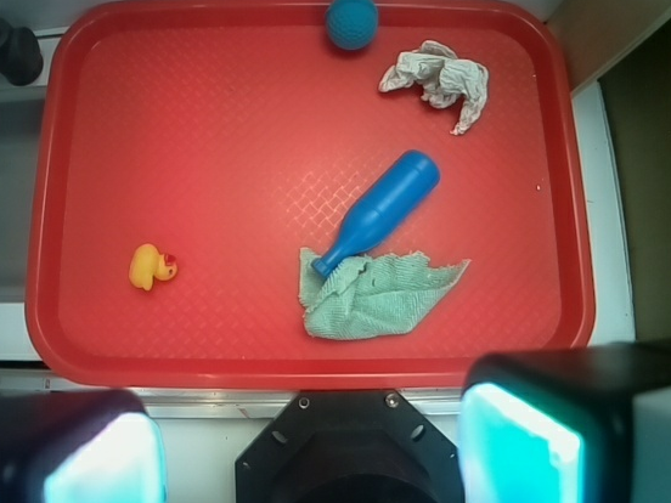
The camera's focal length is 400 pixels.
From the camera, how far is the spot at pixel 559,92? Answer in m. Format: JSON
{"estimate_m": 0.310}
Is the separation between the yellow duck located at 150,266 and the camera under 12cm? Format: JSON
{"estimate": false}
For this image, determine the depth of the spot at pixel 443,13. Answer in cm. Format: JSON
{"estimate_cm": 31.6}
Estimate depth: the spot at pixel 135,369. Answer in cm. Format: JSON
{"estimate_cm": 26.8}
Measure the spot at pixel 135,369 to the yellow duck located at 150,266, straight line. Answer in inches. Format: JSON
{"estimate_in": 2.9}
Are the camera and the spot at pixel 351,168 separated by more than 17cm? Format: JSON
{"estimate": true}
